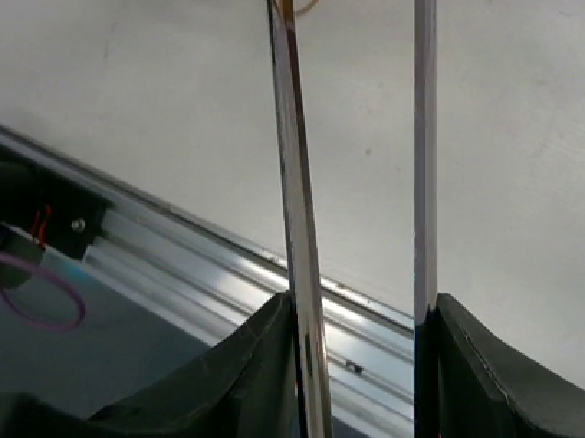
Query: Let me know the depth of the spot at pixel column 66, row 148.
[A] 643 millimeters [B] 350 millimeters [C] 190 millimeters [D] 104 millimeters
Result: A
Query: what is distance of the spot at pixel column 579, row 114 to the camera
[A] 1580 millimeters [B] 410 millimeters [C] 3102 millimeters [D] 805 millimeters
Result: B
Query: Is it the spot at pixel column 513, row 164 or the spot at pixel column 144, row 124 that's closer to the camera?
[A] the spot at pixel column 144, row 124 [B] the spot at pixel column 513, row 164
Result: B
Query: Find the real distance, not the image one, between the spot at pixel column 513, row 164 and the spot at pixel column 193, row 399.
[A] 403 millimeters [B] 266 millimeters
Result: A
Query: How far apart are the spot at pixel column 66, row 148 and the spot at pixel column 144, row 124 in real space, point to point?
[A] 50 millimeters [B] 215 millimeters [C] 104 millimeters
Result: C
